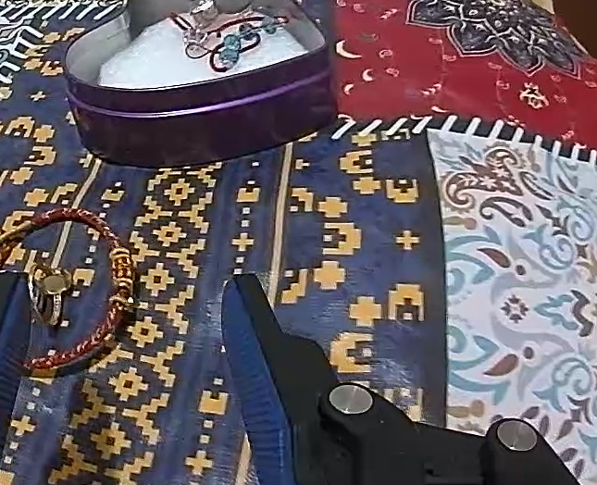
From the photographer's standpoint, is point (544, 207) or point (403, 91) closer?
point (544, 207)

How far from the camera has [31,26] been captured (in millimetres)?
261

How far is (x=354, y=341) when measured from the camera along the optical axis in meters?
0.162

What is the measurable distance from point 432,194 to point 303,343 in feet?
0.334

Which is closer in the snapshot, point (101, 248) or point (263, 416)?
point (263, 416)

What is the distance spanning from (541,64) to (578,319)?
135mm

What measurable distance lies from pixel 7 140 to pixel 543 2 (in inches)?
18.56

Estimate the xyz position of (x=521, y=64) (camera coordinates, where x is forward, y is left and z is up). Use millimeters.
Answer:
(244, -108, 75)

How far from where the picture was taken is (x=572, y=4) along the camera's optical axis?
54.40 inches

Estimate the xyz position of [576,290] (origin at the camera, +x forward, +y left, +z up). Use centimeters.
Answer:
(17.0, -9.2, -1.8)

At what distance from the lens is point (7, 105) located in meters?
0.222

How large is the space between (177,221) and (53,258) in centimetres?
4.4

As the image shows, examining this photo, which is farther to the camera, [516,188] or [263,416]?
[516,188]

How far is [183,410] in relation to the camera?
0.150 metres

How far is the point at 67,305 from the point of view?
0.167 meters

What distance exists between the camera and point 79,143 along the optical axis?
21.3 cm

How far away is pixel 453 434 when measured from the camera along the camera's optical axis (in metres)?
0.084

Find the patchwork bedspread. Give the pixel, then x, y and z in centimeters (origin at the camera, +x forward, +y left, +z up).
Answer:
(554,279), at (17.2, -8.4, -1.5)
